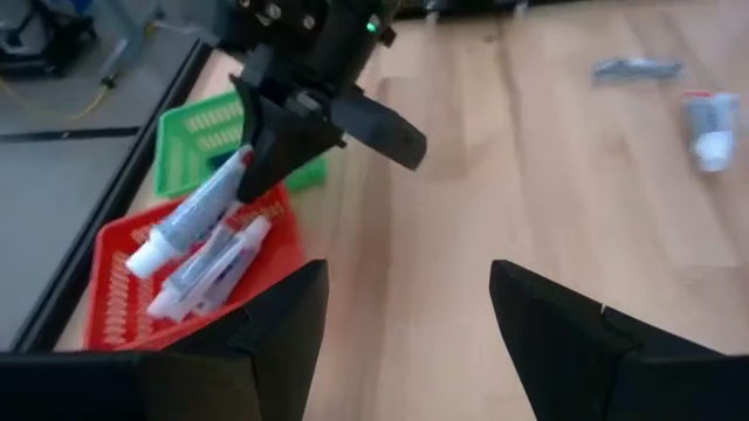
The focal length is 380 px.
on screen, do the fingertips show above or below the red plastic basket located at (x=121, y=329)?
above
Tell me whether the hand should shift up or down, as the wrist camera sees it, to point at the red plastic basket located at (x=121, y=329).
down
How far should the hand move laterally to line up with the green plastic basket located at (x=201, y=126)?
19.2 cm left
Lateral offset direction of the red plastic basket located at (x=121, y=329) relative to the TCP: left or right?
left
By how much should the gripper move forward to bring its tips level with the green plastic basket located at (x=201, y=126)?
29.8 cm
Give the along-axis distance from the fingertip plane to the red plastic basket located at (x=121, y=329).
12.9 cm
